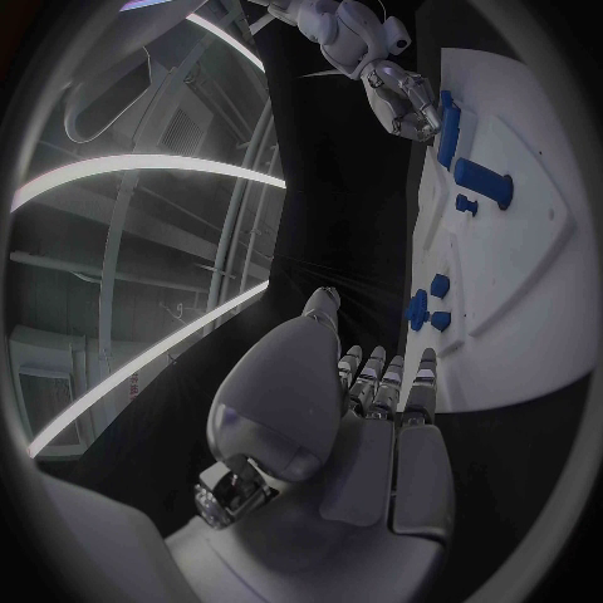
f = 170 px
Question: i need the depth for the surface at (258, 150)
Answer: approximately 8.0 feet

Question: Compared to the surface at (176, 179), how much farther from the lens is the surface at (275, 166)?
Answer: approximately 3.7 feet

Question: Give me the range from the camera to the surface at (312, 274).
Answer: approximately 5.0 feet

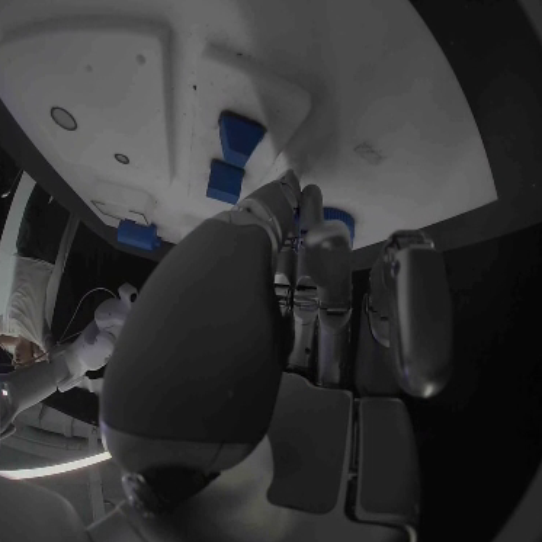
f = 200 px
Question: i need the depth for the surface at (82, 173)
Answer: approximately 0.5 feet

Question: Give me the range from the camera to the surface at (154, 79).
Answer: approximately 0.2 feet

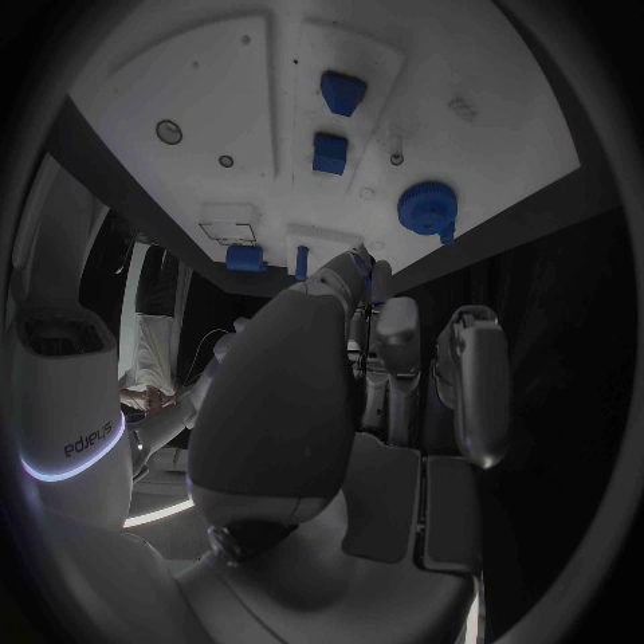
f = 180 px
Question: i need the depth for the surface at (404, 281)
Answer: approximately 1.2 feet

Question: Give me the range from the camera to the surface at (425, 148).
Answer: approximately 0.3 feet

